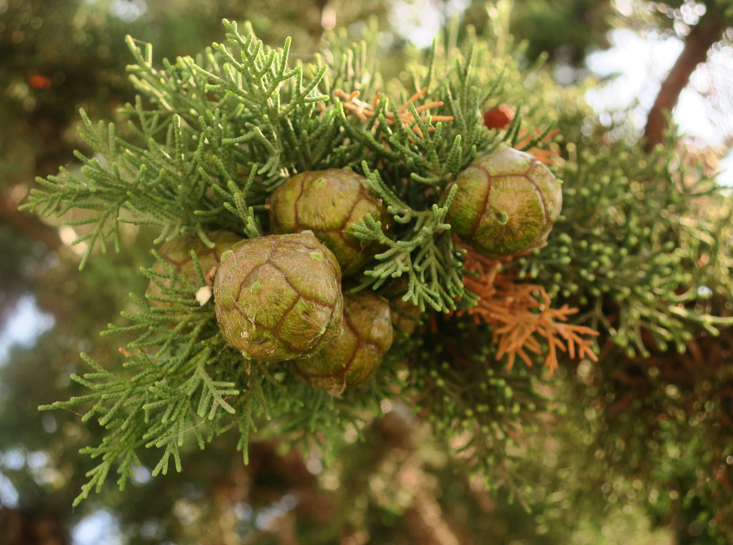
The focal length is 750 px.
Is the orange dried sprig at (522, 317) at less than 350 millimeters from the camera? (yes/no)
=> yes
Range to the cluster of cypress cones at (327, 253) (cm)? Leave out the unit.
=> 16.6
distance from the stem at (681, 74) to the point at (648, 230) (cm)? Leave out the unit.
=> 8.5
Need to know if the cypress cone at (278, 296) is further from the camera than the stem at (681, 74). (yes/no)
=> no
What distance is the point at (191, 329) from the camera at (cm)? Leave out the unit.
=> 18.6
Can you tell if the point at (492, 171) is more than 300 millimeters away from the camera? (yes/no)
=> no
